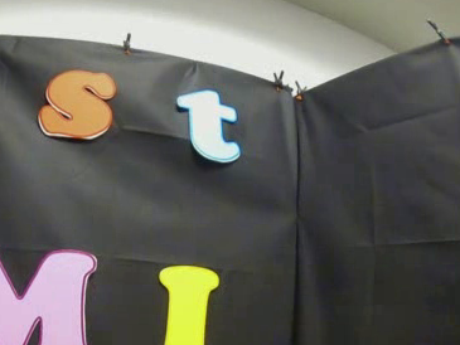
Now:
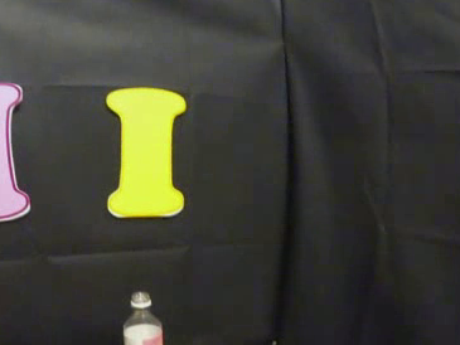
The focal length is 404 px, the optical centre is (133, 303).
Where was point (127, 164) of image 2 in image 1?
[171, 330]
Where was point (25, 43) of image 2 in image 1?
[98, 210]
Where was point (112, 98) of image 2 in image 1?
[164, 274]
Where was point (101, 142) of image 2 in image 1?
[152, 311]
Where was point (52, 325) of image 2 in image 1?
out of view
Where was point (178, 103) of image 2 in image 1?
[213, 280]
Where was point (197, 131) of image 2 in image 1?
[225, 303]
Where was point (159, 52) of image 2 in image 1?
[201, 231]
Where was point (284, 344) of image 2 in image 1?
out of view
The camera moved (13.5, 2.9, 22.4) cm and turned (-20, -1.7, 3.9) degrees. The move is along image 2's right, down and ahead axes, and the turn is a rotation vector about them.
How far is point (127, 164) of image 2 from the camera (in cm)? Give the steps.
Match in image 1: (171, 330)
Lens distortion: too large to triangulate
Depth by eye: about 79.0 cm
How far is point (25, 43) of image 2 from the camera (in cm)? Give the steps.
Match in image 1: (98, 210)
Lens distortion: too large to triangulate
Depth by eye: about 64.7 cm
